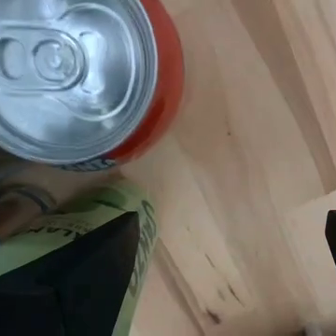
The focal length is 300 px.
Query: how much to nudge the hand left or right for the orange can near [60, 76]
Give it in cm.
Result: Probably 5.0 centimeters to the left.
